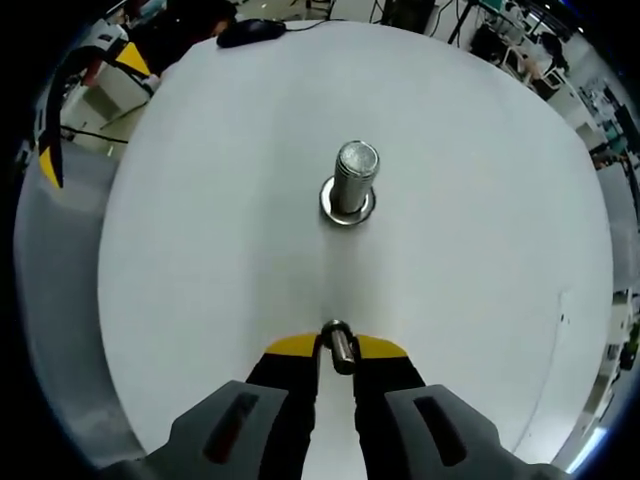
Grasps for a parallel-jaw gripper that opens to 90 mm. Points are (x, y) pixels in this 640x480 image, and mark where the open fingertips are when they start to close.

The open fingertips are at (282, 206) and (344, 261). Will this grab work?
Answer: No

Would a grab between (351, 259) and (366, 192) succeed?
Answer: No

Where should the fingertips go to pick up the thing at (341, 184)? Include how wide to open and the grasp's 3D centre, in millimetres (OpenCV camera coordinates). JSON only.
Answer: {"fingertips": [[314, 176], [386, 198]], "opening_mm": 41, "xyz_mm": [12, -31, 110]}

